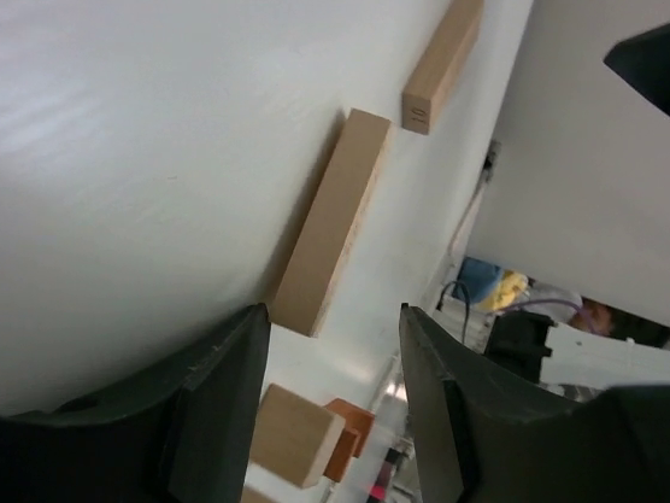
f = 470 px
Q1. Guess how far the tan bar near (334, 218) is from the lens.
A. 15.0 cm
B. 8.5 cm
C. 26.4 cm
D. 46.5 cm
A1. A.

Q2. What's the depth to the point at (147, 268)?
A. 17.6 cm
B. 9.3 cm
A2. B.

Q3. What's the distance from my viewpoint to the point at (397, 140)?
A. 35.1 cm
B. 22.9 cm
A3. B.

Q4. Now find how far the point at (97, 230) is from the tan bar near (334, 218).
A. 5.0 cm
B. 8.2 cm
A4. B.

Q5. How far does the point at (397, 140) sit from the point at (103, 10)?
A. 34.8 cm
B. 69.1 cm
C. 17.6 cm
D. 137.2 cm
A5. C.

